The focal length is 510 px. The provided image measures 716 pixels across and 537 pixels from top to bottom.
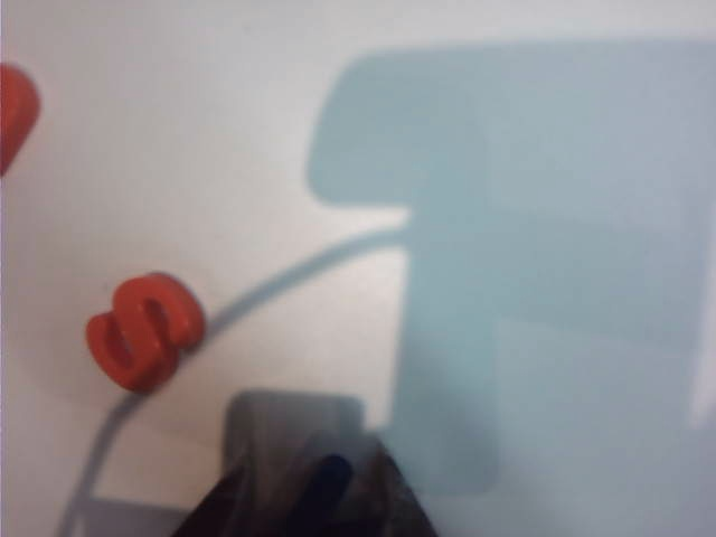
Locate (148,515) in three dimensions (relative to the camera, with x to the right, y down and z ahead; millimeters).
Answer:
(-49, 56, 115)

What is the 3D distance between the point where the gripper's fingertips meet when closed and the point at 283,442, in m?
0.014

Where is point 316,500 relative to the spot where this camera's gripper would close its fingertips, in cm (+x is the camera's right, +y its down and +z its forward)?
(-0.1, 0.9, 0.5)

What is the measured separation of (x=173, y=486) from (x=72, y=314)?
0.144ft

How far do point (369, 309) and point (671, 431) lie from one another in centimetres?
5.9

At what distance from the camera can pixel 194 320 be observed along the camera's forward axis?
0.341 ft

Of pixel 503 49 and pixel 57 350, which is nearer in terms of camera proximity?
pixel 503 49

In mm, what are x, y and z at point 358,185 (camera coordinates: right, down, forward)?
(-1, -16, 97)

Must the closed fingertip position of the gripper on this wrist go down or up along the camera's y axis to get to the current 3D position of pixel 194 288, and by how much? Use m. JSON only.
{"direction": "up", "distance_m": 0.033}

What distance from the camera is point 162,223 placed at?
0.106 meters

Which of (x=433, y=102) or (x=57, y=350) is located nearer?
(x=433, y=102)

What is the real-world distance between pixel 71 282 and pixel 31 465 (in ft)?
0.151

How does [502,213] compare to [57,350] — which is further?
[57,350]

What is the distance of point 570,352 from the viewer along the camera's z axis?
0.309 feet

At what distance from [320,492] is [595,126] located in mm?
85

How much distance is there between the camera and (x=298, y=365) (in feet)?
0.341

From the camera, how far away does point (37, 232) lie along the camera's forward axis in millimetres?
111

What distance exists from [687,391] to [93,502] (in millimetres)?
127

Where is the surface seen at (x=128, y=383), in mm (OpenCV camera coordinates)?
(-49, 24, 106)

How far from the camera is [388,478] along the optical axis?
0.090 metres

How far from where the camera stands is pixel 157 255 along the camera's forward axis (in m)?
0.107

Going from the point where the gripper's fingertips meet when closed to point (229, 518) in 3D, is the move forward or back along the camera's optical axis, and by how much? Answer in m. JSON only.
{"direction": "back", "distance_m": 0.018}

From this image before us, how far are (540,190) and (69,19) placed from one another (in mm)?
100

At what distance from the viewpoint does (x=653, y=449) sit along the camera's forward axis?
94 mm

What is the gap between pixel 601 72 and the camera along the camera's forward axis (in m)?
0.087
